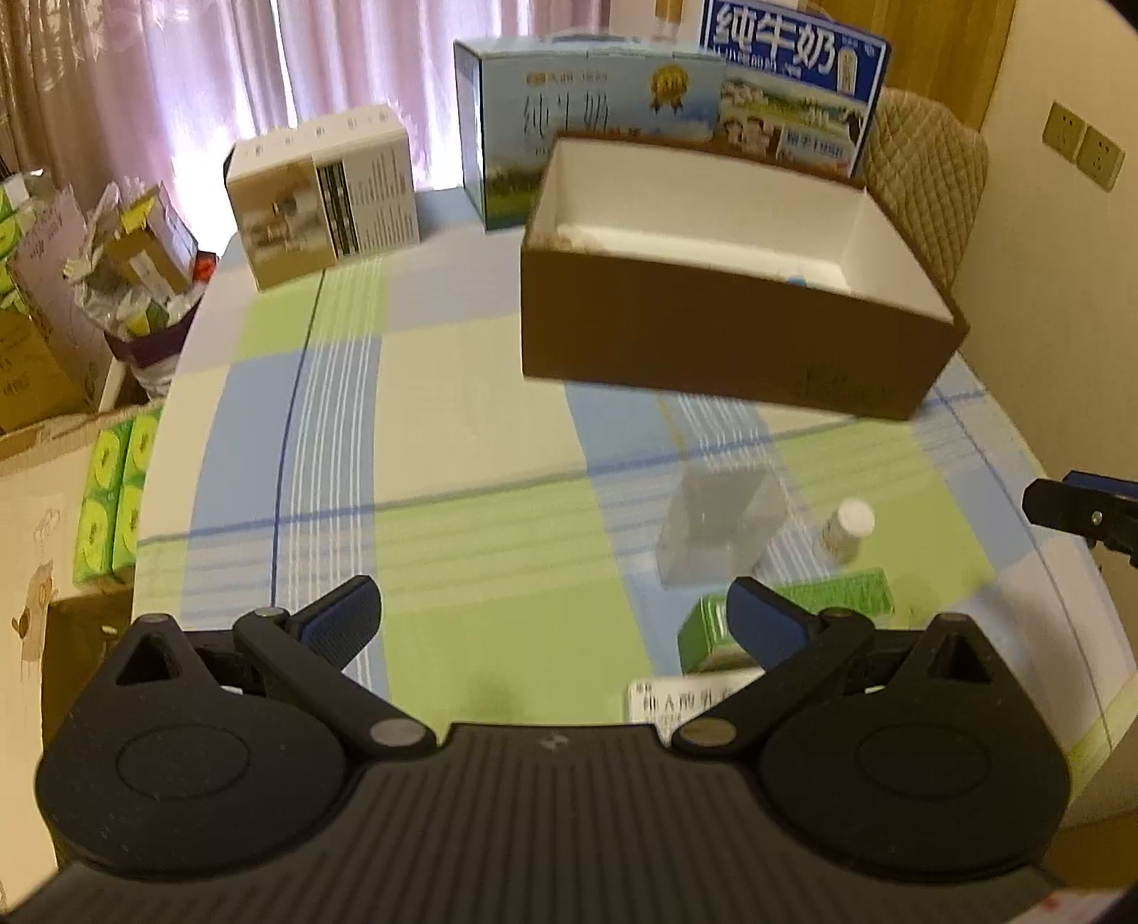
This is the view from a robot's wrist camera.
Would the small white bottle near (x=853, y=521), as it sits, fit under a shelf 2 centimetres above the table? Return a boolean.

false

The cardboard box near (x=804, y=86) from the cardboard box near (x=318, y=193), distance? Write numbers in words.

fifty-six centimetres

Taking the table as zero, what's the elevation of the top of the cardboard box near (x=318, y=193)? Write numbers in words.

fourteen centimetres

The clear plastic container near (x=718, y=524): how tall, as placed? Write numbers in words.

eight centimetres

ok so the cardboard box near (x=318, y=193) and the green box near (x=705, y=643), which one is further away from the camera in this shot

the cardboard box

